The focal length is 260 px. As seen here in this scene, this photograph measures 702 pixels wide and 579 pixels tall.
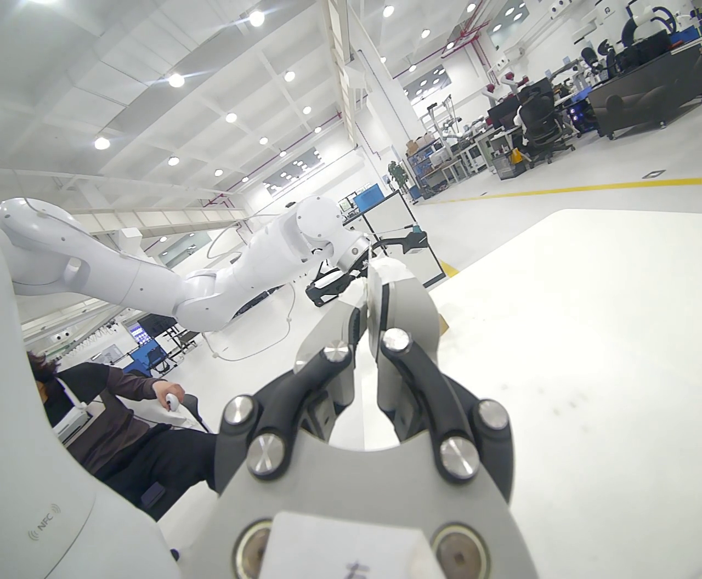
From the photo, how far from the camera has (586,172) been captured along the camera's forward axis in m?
2.503

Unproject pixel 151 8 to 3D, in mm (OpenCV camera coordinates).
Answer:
(-1890, -2486, 2114)

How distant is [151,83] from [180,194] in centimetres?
273.0

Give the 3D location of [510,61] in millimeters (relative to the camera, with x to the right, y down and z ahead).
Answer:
(3292, -4522, 5223)

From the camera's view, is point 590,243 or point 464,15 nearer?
point 590,243

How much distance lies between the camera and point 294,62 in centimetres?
398.2

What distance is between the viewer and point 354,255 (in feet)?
1.475

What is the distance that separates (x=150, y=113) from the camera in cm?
323.8

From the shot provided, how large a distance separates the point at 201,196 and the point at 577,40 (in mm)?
6872

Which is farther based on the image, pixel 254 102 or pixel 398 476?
pixel 254 102

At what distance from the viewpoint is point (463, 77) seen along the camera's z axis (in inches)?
221.11

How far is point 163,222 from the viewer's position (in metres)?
5.113

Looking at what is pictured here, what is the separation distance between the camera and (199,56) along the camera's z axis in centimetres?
291.6

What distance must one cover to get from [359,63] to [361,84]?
33.8 centimetres

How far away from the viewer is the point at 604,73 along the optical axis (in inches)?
111.00

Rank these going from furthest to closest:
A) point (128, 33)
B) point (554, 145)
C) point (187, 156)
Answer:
point (187, 156), point (554, 145), point (128, 33)

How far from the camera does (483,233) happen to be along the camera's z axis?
8.680 ft

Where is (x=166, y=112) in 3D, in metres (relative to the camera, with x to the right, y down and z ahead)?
(-2.609, -2.269, 3.426)

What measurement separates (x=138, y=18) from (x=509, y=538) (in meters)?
3.821

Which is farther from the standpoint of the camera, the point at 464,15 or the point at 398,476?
the point at 464,15

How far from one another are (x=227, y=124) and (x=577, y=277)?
17.623ft

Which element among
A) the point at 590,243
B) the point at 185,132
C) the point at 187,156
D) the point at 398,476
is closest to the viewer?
the point at 398,476

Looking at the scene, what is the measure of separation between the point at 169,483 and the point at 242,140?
555.1cm
